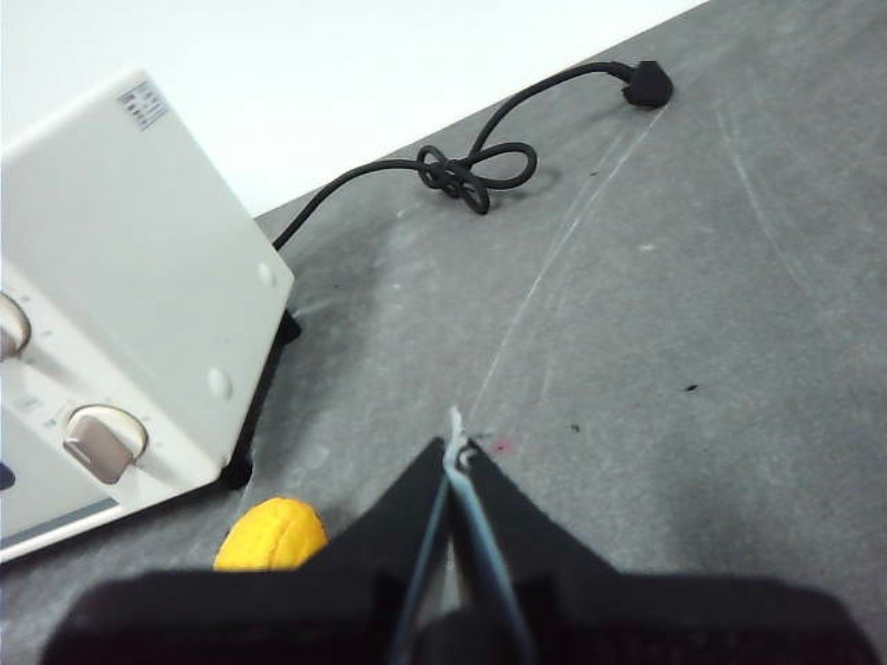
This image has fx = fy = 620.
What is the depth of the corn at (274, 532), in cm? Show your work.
Physical span ≈ 4.1 cm
Endpoints: (226, 535), (324, 530)
Span in the image = √((324 − 226)² + (535 − 530)²) = 98 px
Distance from the camera = focal length × physical span ÷ span in the image = 620 × 4.1 ÷ 98 = 25.9 cm
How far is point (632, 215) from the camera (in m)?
0.41
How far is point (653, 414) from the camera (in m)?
0.27
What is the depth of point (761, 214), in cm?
34.6
